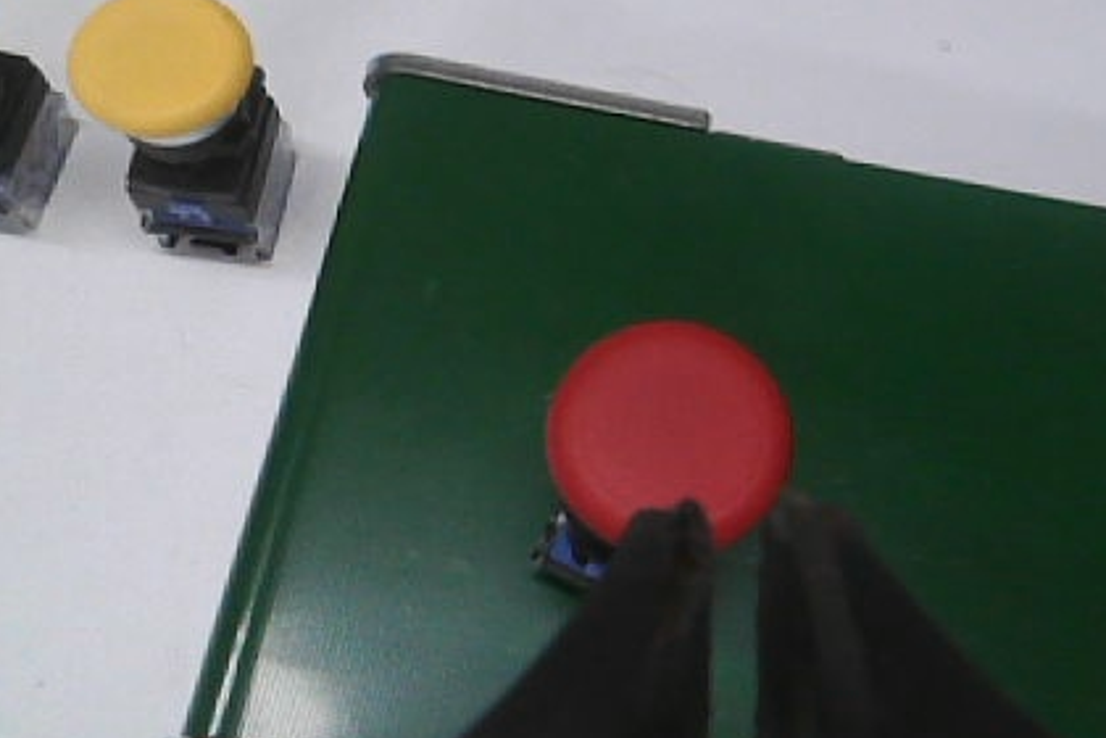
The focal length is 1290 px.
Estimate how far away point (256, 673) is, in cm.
24.8
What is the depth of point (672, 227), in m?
0.30
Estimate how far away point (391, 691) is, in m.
0.25
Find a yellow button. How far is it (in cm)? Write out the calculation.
Pixel: (161, 61)
Edge pixels: (82, 26), (241, 97)
Size in pixels = √((241 - 82)² + (97 - 26)²) = 174 px
True size ≈ 3.8 cm
Distance = focal length × true size / size in pixels = 1290 × 3.8 / 174 = 28.2 cm
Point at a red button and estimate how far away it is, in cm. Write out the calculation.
Pixel: (670, 417)
Edge pixels: (549, 433), (791, 433)
Size in pixels = 791 - 549 = 242 px
True size ≈ 4.0 cm
Distance = focal length × true size / size in pixels = 1290 × 4.0 / 242 = 21.3 cm
